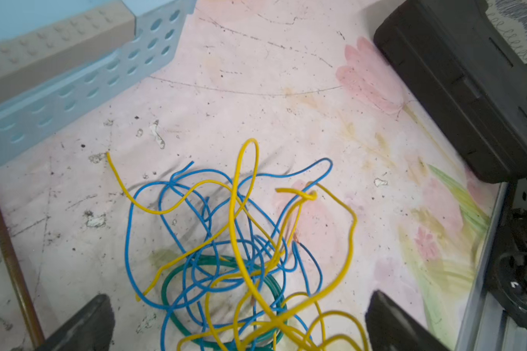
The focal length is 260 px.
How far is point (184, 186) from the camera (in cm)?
18.4
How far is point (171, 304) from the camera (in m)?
0.157
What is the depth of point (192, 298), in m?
0.159
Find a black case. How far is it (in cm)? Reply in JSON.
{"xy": [493, 102], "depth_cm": 28.0}
